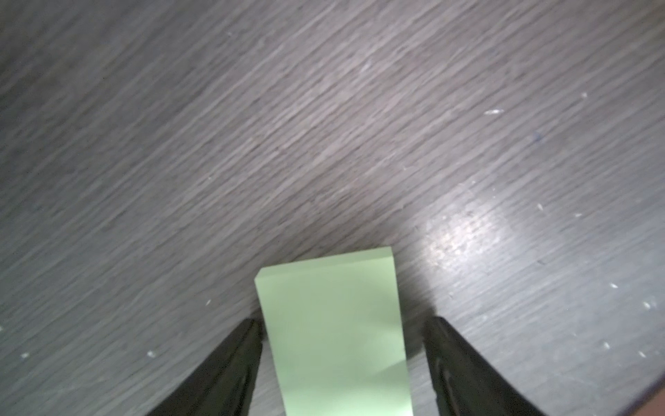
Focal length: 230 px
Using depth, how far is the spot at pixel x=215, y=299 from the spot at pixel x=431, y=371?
88 millimetres.
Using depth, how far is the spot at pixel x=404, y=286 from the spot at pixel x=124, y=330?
113 millimetres.
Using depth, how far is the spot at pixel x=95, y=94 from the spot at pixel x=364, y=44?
90 millimetres.
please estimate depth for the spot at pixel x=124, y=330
94 millimetres.
